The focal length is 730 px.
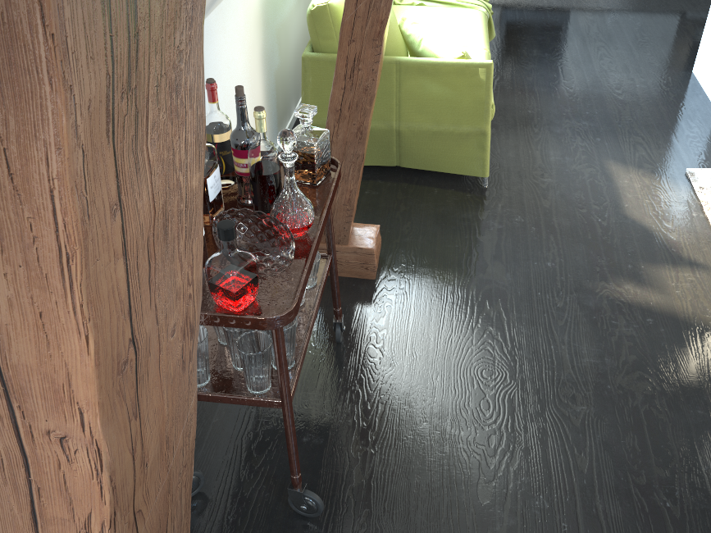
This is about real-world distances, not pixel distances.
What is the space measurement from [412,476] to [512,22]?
4.24 m

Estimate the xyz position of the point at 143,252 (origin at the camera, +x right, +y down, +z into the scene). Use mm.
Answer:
(-97, -7, 336)

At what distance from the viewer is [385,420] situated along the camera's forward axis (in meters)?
2.30

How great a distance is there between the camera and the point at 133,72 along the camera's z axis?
280 mm

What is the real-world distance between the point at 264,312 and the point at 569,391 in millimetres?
1229

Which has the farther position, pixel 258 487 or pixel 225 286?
pixel 258 487

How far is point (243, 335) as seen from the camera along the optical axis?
181 centimetres

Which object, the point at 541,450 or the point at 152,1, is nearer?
the point at 152,1

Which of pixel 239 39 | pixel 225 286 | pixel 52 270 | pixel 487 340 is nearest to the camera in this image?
pixel 52 270

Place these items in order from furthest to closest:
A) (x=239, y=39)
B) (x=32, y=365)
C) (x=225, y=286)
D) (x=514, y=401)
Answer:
1. (x=239, y=39)
2. (x=514, y=401)
3. (x=225, y=286)
4. (x=32, y=365)

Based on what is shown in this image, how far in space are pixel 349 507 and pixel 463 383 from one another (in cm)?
61

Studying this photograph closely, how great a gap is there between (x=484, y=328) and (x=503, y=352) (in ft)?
0.45

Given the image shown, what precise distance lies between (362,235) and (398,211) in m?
0.47

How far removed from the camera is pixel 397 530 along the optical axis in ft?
6.51

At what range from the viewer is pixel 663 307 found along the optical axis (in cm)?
274

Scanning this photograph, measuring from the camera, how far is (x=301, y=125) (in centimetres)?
208

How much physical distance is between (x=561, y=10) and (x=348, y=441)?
458 cm

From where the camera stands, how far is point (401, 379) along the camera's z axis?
245 cm

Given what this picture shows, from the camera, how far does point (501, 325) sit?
105 inches

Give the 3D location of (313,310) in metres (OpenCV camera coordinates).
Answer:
(-0.12, 0.13, 2.10)

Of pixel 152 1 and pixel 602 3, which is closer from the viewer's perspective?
pixel 152 1

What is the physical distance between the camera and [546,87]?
444 cm

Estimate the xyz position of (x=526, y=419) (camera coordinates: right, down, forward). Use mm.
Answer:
(543, 487, 2299)
